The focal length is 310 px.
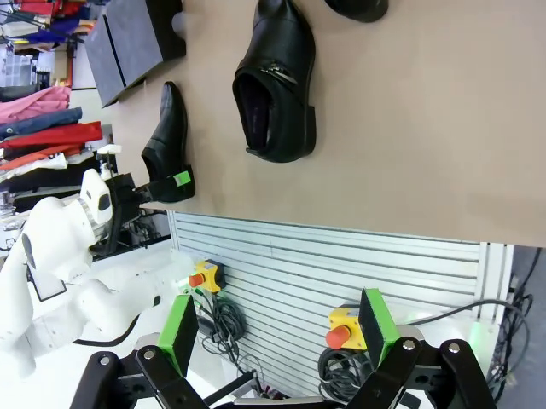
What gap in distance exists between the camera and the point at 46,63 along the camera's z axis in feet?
16.401

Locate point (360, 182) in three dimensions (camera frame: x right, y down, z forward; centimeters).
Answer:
(11.7, -3.7, 40.5)

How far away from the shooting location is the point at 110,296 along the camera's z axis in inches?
31.25

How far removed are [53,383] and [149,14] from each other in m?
1.149

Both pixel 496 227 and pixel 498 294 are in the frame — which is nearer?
pixel 496 227

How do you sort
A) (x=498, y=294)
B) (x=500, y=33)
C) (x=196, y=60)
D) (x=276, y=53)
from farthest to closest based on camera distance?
(x=196, y=60) → (x=498, y=294) → (x=276, y=53) → (x=500, y=33)

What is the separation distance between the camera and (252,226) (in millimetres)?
787

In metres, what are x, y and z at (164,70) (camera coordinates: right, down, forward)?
(-0.269, -0.347, 0.679)

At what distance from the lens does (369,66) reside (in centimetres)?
35.3

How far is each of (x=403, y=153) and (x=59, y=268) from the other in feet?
1.869

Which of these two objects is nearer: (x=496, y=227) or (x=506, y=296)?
(x=496, y=227)

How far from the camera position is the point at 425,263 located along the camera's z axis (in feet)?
1.623

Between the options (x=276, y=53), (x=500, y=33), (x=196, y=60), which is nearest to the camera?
(x=500, y=33)

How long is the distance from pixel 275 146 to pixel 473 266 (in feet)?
1.223

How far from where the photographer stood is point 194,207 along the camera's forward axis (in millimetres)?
701

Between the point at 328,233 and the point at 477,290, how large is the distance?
0.317m

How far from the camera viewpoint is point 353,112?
0.387 metres

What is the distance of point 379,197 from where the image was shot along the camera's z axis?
39.1 cm

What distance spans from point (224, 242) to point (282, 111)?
58.0 centimetres

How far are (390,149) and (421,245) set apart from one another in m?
0.219

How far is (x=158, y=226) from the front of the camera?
296.9 centimetres

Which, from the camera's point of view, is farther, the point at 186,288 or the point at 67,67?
the point at 67,67

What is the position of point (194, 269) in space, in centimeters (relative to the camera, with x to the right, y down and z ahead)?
(-26.1, 19.7, 99.6)
